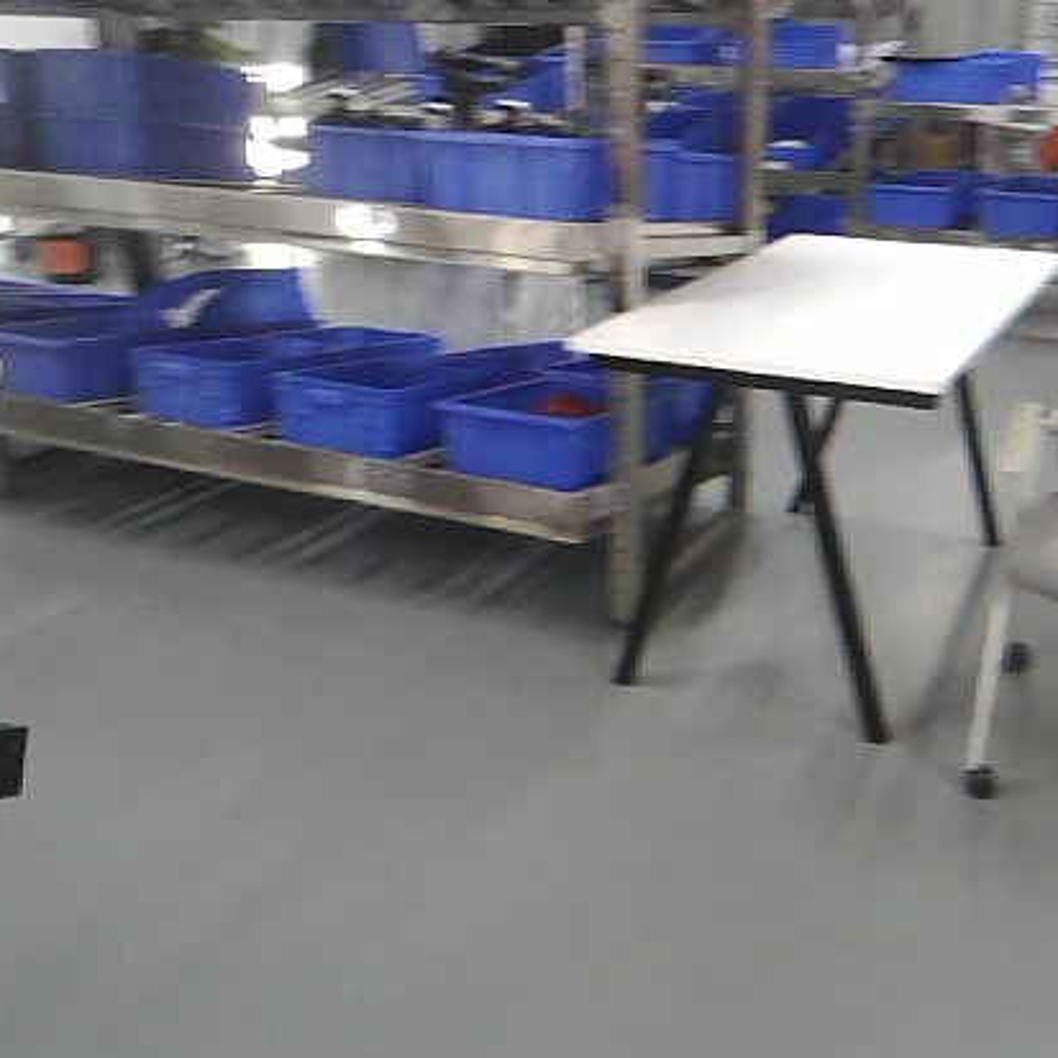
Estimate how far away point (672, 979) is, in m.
1.879
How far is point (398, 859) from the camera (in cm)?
214.8
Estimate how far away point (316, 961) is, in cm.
187.3
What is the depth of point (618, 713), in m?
2.483
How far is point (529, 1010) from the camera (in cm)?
181.0
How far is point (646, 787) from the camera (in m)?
2.292
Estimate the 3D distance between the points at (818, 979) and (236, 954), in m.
0.892
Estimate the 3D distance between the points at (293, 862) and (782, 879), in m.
0.841
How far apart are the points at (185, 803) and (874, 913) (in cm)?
124.2
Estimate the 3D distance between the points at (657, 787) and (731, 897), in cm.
34.5
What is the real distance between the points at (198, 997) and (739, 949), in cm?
79.1
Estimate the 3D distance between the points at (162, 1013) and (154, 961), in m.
0.121
